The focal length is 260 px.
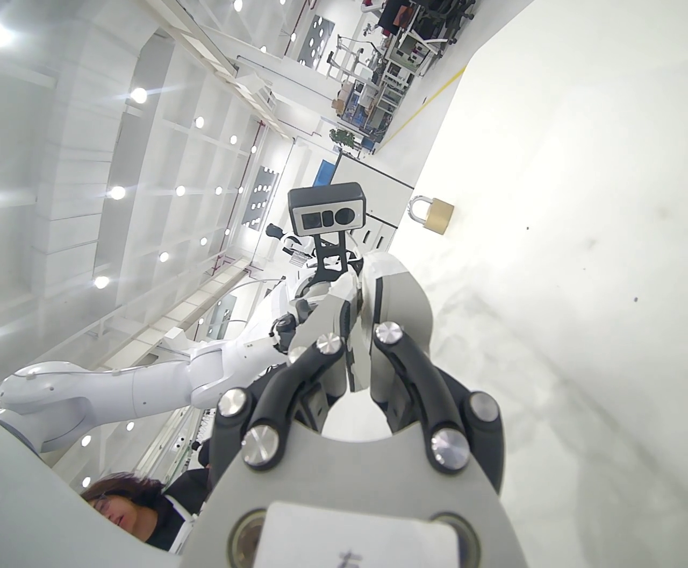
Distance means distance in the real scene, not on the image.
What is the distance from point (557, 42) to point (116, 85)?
13.351 feet

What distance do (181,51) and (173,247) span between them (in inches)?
121.40

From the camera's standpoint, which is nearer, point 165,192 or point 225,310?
point 165,192

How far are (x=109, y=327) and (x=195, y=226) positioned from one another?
2302 millimetres

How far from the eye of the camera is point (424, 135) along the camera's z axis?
3140 millimetres

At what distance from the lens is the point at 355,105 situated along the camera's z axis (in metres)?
4.983

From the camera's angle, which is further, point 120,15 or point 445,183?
point 120,15

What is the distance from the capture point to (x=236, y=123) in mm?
5158

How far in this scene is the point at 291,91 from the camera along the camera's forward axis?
456.4cm

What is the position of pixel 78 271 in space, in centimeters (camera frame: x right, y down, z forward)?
(-347.6, 6.4, 307.9)

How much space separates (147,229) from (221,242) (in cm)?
227.0

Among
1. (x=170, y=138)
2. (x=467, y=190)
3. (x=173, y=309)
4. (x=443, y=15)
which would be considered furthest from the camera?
(x=173, y=309)

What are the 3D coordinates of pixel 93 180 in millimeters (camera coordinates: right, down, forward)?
(-3015, -1015, 2846)

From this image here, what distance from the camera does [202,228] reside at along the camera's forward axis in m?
5.410

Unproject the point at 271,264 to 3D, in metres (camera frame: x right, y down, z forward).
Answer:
(-1.780, -0.077, 6.172)

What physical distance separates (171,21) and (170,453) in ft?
21.702

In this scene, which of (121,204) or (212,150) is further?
(212,150)

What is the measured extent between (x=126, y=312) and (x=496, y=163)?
18.156 feet

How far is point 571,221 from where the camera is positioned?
177mm

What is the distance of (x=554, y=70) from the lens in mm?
250

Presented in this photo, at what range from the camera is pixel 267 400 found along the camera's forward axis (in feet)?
0.215

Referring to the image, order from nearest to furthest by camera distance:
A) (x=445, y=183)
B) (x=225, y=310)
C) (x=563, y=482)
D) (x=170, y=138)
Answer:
(x=563, y=482) → (x=445, y=183) → (x=170, y=138) → (x=225, y=310)

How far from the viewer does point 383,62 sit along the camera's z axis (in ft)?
14.192
